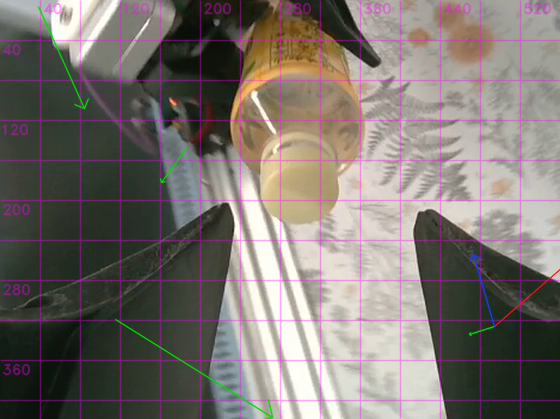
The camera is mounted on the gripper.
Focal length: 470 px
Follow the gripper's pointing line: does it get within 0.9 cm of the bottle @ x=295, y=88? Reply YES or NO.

NO

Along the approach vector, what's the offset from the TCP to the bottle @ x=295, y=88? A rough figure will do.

8 cm

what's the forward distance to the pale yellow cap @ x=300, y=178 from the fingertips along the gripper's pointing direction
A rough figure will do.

3 cm

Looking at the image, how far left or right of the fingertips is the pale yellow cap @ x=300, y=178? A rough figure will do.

1 cm to the left

